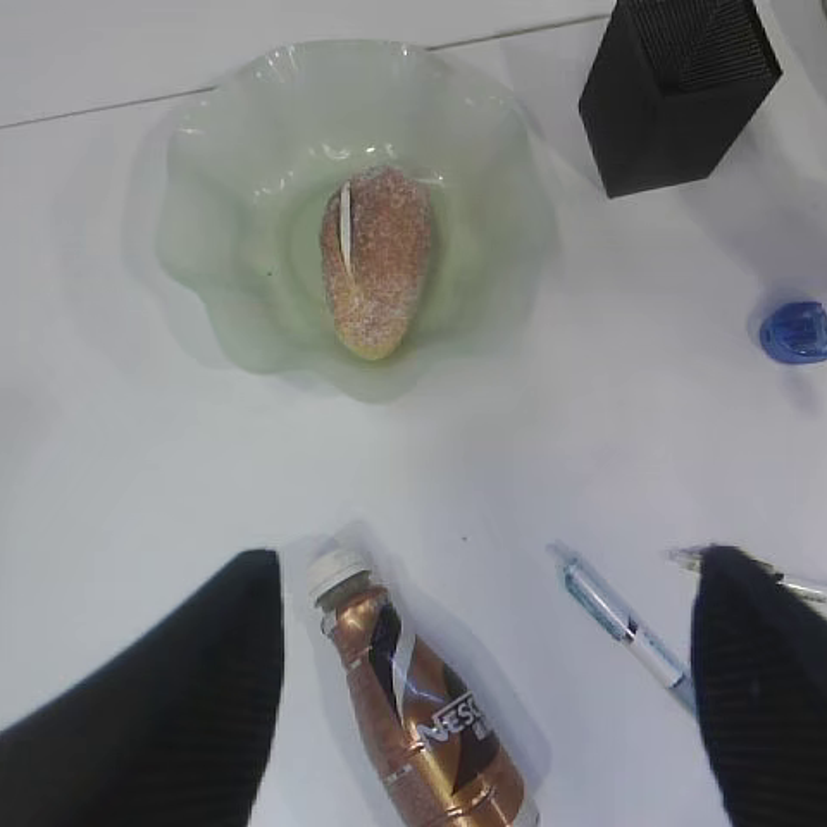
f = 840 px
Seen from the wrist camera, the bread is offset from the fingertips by 0.057 meters left.
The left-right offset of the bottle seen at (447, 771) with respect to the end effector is 0.015 meters left.
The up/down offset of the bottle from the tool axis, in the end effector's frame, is 0.229 meters down.
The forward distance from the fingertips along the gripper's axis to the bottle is 0.196 meters.
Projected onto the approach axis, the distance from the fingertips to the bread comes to 0.342 meters.
